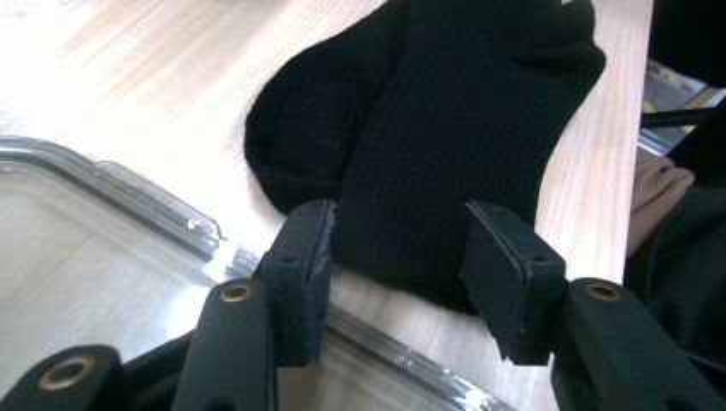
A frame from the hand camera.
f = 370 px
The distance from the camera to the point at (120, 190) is 4 inches.
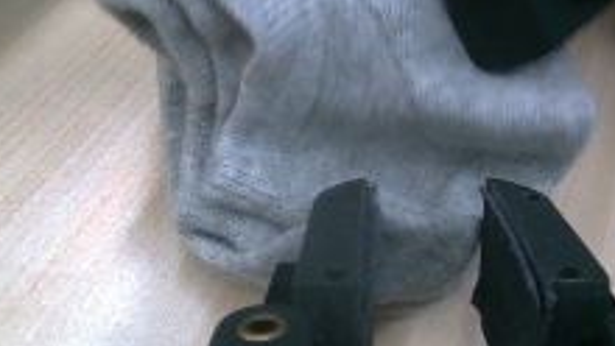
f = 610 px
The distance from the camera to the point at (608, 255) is 5 inches.
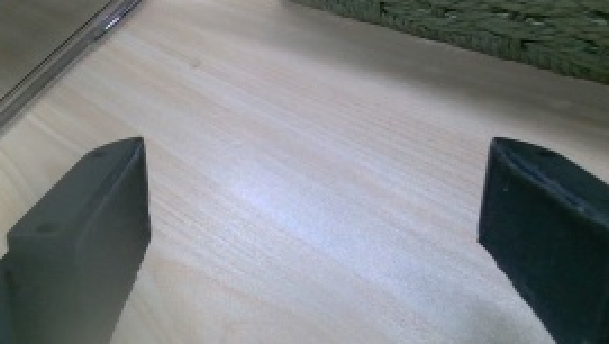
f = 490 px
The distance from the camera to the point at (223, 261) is 7 inches.
